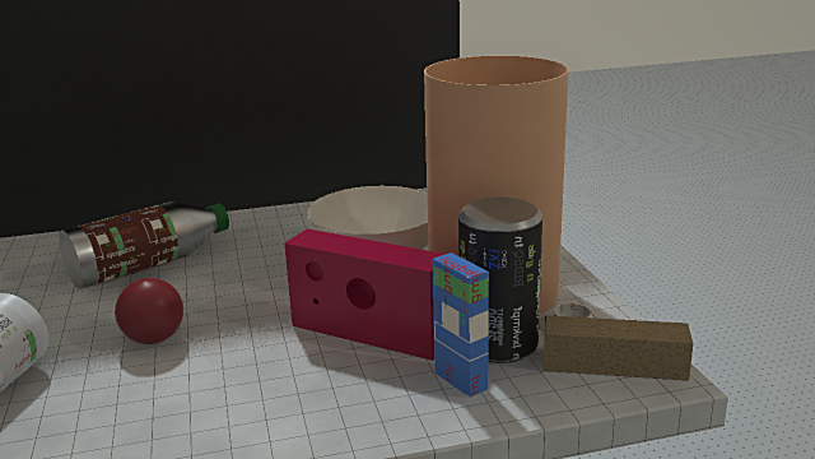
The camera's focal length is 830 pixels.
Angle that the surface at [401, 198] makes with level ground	80 degrees
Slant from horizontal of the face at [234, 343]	0 degrees
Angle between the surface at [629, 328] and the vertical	90 degrees
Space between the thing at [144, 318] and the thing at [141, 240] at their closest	95 millimeters
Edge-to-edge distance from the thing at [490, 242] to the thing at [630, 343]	5 millimeters
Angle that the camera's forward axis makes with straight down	67 degrees
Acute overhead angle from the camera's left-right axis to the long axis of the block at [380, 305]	28 degrees
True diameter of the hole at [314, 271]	18 millimeters
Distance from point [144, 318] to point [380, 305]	196 millimeters
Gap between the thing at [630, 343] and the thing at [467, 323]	52 millimeters
